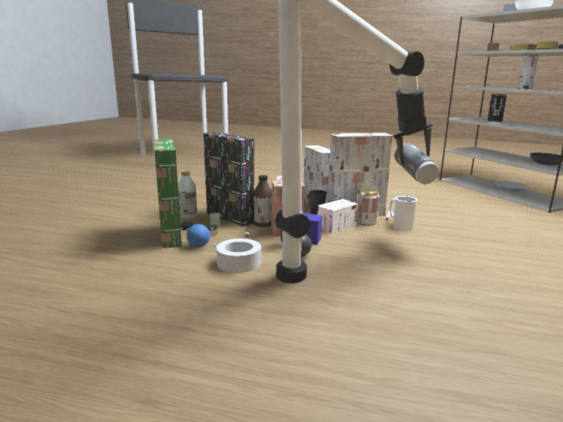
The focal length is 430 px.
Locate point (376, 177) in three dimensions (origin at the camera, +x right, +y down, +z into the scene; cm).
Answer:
(33.8, -12.1, 150.1)

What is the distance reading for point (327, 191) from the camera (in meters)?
1.579

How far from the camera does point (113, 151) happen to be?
2.692 meters

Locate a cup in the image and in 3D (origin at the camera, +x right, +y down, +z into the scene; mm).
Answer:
(317, 200), at (127, -37, 1510)

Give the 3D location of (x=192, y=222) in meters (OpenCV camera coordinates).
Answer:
(-0.291, 0.037, 1.428)

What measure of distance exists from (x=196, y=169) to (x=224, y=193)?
0.830m

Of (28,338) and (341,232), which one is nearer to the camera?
(28,338)

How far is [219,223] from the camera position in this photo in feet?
4.783

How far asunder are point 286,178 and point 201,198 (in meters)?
0.825

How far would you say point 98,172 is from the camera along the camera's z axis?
215.4 cm

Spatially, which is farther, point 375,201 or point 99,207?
point 99,207

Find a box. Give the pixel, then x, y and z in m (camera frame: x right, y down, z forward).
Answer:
[338, 215], at (0.184, 0.015, 1.378)

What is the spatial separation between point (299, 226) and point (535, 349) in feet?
1.803

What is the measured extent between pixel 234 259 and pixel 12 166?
5.614 feet

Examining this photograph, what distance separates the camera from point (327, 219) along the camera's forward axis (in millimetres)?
1382

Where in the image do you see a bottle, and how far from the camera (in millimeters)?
(187, 196), 1485 millimeters

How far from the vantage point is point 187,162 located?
7.952 feet

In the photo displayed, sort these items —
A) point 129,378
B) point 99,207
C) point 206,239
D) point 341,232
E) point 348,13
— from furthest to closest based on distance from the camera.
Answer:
point 99,207, point 341,232, point 206,239, point 348,13, point 129,378

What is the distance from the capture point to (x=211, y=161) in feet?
4.853

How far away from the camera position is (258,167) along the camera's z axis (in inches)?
91.86
